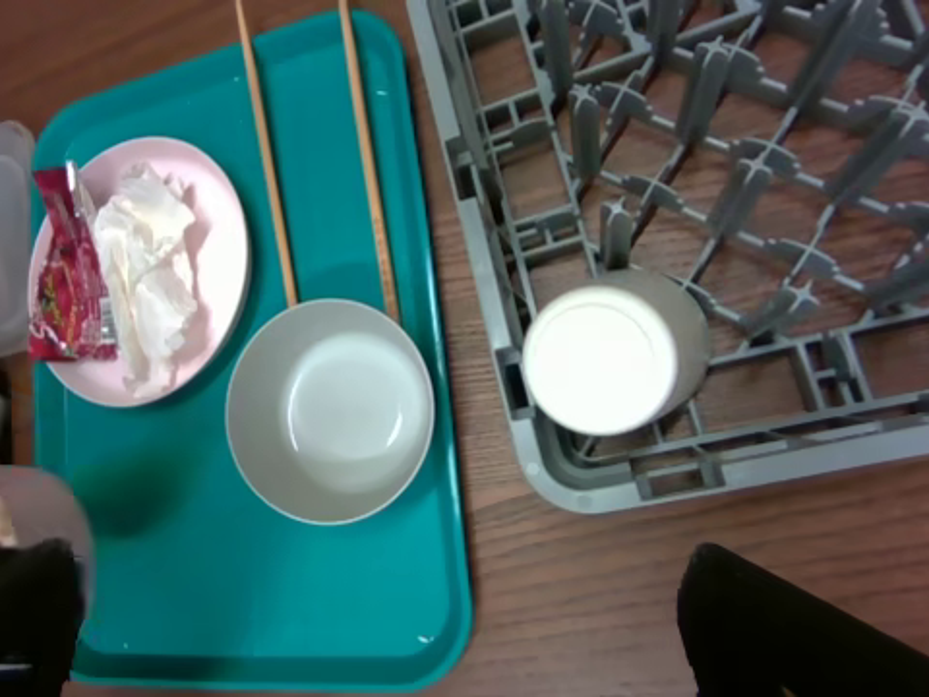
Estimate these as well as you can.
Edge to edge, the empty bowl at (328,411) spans 11.8 centimeters.
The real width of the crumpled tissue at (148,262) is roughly 5.9 centimeters.
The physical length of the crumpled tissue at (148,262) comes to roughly 14.5 centimeters.
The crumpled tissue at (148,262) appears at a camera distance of 42.9 centimeters.
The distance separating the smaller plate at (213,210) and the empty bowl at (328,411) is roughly 15.9 centimeters.
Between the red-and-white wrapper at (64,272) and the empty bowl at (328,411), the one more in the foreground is the empty bowl.
